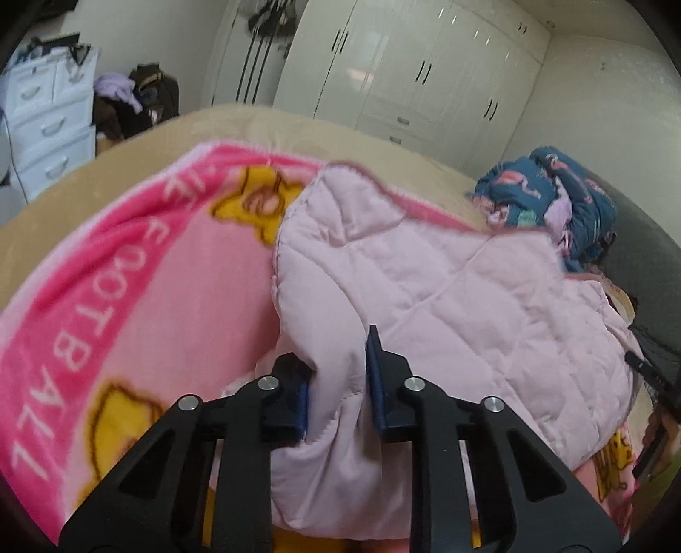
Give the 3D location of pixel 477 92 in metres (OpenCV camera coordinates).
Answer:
(1.341, -1.750, 1.868)

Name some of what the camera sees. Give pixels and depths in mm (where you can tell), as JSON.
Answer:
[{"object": "quilted jacket", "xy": [447, 298]}, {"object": "hot-pink blanket", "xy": [128, 277], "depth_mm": 192}]

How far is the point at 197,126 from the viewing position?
62.5cm

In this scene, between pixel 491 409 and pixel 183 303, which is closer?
pixel 491 409

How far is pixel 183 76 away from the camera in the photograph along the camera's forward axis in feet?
5.54

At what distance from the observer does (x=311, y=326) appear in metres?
0.10

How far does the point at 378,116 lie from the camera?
2.11m

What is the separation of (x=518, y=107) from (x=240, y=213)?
306.1cm

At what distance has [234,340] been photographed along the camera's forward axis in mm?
198

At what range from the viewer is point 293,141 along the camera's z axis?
74.5cm

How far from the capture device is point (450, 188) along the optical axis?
39.70 inches

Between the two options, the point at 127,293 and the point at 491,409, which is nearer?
the point at 491,409

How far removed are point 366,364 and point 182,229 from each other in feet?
0.89

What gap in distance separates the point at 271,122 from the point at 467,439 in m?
1.10

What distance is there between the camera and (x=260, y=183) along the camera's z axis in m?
0.38

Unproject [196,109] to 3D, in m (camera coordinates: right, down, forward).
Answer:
(-1.695, -1.911, 2.317)

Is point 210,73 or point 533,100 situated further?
point 210,73

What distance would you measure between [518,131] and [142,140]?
311.0 cm
